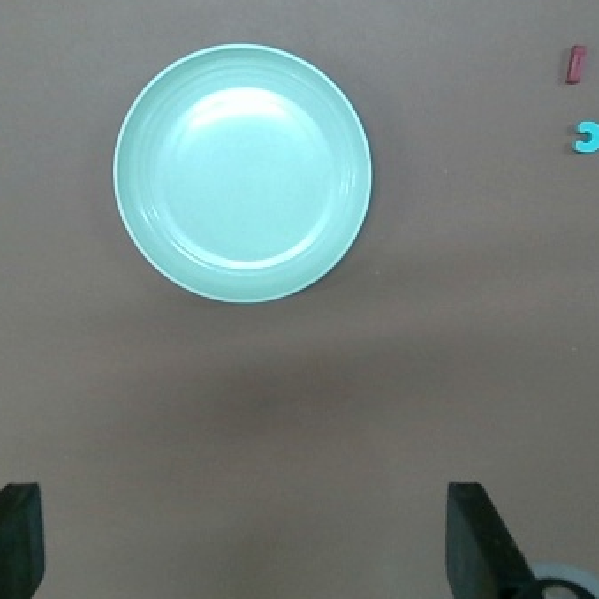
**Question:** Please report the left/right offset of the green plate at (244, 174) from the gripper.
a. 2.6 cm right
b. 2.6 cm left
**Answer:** b.

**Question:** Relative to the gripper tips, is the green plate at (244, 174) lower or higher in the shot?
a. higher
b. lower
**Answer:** a.

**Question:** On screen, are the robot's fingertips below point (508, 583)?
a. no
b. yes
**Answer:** a.

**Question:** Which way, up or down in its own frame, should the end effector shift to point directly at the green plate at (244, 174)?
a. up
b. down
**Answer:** a.

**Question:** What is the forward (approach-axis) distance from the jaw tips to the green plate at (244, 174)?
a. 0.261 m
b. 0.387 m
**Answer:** b.

